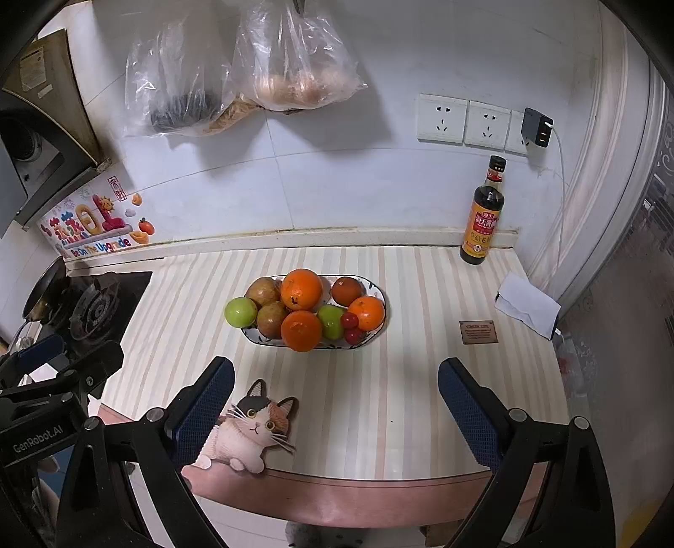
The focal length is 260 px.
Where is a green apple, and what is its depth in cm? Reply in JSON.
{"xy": [328, 315], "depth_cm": 42.6}
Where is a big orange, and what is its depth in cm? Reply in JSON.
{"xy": [300, 288], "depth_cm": 44.2}
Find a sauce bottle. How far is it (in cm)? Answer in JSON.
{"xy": [488, 198], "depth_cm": 41.0}
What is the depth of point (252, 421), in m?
0.373
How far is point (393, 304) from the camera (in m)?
0.492
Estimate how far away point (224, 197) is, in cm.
52.6
